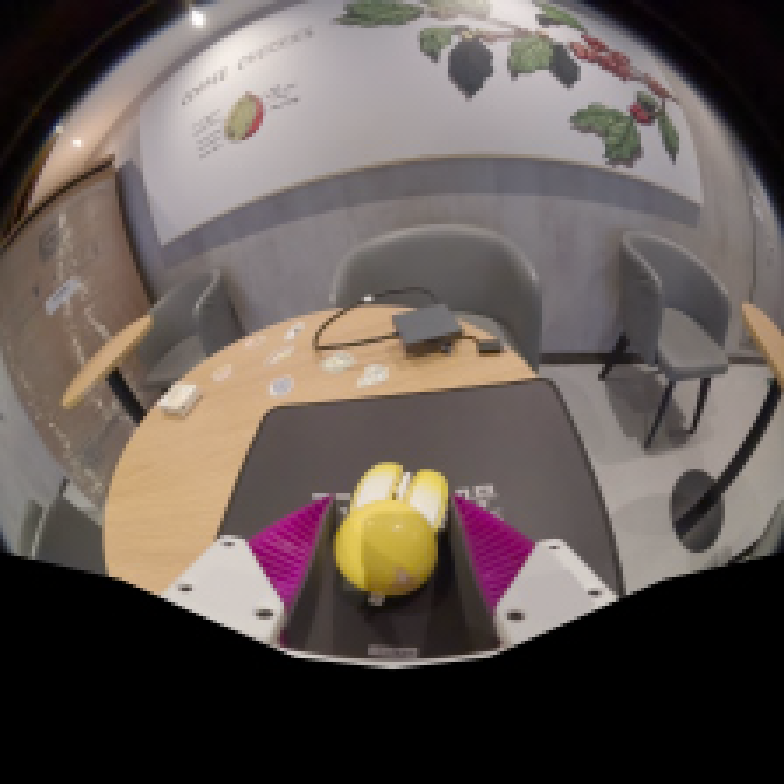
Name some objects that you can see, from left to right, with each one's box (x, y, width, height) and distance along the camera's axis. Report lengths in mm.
round wooden table: [105, 304, 431, 291], 246 mm
gray chair: [136, 270, 106, 122], 1140 mm
white small box: [158, 385, 45, 31], 343 mm
black mat: [220, 378, 403, 217], 231 mm
round white sticker: [270, 378, 24, 21], 354 mm
gray chair: [332, 224, 210, 144], 975 mm

